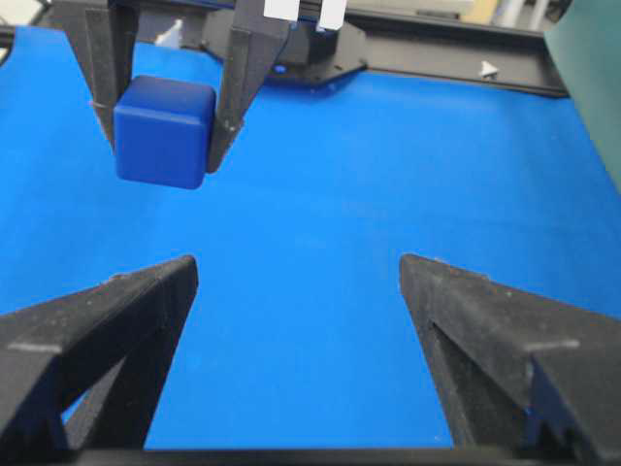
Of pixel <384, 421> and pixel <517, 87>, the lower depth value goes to pixel <384, 421>.
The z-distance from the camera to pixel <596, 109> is 73 centimetres.
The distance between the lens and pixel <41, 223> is 51 centimetres.
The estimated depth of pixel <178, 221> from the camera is 53 centimetres.
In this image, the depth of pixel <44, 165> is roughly 56 centimetres.
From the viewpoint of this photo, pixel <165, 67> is 71 centimetres away.
